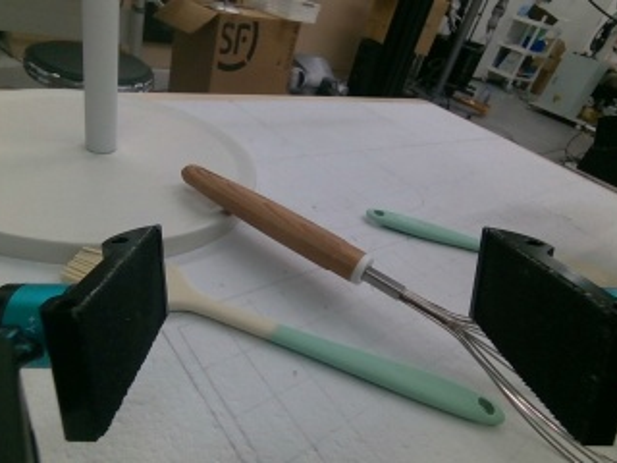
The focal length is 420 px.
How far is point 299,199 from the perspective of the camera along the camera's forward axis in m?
0.308

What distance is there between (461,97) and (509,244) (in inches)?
148.76

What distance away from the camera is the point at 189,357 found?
0.170 metres

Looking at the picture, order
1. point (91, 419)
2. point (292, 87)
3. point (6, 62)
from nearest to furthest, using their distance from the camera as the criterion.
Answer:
1. point (91, 419)
2. point (6, 62)
3. point (292, 87)

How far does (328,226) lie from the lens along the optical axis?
0.289 m

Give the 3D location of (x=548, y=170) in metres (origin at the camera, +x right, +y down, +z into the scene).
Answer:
(0.308, -0.079, 0.559)

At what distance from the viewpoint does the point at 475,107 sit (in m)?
3.468

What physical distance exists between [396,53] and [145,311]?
4.925 ft

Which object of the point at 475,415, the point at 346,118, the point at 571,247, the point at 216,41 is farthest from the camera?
the point at 216,41

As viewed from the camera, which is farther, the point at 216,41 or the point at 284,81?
the point at 284,81

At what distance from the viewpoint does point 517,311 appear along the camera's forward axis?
3.58 inches

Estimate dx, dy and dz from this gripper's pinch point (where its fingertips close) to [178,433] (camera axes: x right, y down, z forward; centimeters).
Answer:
(-4.7, 6.3, 3.0)

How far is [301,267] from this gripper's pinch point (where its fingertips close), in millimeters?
129

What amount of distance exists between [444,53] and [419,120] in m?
3.215

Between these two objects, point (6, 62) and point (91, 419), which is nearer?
point (91, 419)

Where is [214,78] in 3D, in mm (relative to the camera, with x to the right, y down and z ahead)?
(-392, -640, 1719)

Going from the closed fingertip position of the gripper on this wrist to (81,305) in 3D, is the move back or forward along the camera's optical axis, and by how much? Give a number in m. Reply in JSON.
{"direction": "back", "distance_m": 0.055}

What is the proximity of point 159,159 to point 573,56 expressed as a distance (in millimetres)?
4301

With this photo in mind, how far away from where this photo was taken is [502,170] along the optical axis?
0.504m

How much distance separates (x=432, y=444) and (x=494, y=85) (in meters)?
4.709

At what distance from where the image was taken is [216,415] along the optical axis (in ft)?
0.502

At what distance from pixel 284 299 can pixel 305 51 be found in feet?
9.877

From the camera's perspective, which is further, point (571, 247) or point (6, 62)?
point (6, 62)

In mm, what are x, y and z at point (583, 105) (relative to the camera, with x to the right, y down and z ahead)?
(2361, -1092, 3756)

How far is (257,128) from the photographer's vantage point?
0.403m

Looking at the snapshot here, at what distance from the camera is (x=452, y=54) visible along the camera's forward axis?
3.226m

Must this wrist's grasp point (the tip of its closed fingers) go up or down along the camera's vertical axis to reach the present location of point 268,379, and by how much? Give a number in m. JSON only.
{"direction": "down", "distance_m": 0.054}
